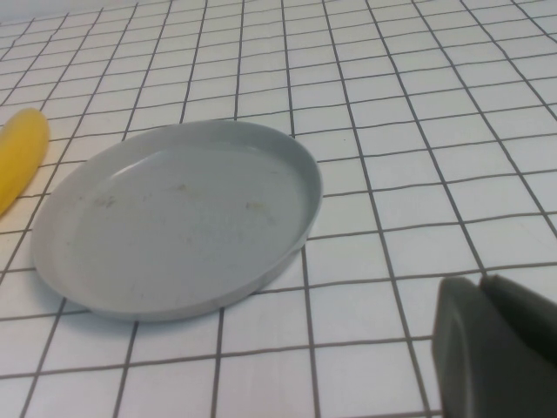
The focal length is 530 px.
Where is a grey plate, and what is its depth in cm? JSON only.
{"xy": [174, 217], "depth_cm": 36.2}
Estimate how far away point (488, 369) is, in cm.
7.4
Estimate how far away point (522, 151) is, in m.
0.367
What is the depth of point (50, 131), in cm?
47.6
